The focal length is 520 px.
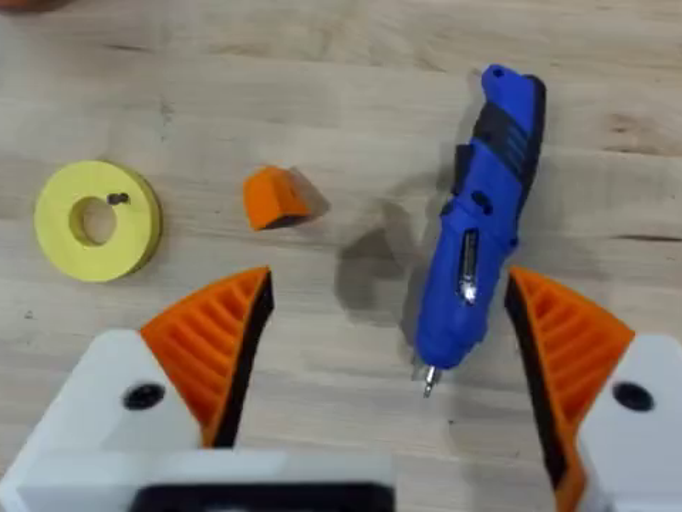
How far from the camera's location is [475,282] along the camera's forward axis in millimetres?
337

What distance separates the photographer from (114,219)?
40.6 cm

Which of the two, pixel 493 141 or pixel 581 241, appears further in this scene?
pixel 581 241

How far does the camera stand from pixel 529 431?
386mm

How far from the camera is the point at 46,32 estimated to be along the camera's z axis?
0.403 m

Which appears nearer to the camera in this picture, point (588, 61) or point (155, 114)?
point (588, 61)

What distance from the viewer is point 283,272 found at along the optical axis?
1.305 feet

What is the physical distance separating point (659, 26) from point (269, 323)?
0.355 meters

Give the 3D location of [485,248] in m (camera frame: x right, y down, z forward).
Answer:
(0.095, -0.005, 0.337)

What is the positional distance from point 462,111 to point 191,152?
0.669 ft

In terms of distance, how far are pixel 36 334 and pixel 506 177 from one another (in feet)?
1.243

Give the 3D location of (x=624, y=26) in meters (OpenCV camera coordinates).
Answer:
(0.199, -0.162, 0.351)

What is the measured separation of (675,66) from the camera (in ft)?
1.145

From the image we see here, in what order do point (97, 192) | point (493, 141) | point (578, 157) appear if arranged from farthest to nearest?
point (97, 192) > point (578, 157) > point (493, 141)

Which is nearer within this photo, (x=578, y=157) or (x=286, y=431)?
(x=578, y=157)

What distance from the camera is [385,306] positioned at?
39.1 cm

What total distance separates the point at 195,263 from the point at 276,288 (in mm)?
65

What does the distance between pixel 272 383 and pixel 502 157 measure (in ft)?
0.784

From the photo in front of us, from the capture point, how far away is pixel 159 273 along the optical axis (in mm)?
410

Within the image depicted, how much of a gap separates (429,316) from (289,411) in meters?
0.141

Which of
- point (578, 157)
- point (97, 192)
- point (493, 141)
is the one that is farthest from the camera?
point (97, 192)

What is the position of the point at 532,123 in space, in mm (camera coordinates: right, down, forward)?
(125, -87, 332)

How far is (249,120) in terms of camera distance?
39.0 centimetres
